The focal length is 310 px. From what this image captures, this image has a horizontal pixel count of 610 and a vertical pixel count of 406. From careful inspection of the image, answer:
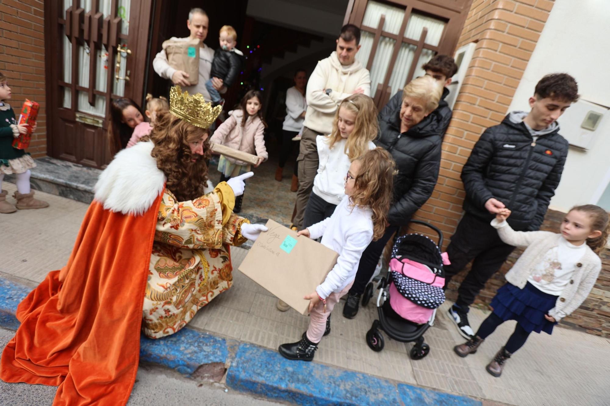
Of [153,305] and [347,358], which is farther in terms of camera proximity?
[347,358]

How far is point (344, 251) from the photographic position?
2.00m

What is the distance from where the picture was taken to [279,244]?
2074 millimetres

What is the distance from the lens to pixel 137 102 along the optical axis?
3975 millimetres

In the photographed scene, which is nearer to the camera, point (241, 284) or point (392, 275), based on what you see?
point (392, 275)

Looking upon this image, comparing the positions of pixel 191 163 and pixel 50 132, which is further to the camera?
pixel 50 132

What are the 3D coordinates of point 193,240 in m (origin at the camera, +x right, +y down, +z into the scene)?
(-0.75, 0.25, 2.07)

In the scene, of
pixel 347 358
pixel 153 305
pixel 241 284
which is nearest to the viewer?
pixel 153 305

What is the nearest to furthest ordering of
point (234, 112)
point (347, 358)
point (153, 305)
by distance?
point (153, 305)
point (347, 358)
point (234, 112)

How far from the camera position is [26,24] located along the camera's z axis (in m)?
3.67

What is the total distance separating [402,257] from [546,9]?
268 cm

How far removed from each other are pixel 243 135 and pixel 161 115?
5.62ft

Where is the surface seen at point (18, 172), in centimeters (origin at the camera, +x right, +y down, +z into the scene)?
(-304, -33, 327)

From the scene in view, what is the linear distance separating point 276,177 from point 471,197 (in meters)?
3.50

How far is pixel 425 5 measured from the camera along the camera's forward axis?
11.0ft

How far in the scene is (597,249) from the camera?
2.33 metres

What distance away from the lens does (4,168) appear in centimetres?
320

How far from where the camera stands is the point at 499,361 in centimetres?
264

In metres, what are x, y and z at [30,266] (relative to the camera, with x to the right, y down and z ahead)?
(-2.34, 0.54, 2.62)

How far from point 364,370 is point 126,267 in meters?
1.87

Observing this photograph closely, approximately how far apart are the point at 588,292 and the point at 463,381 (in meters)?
1.14

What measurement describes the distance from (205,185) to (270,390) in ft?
5.04

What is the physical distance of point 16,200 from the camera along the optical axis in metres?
3.49
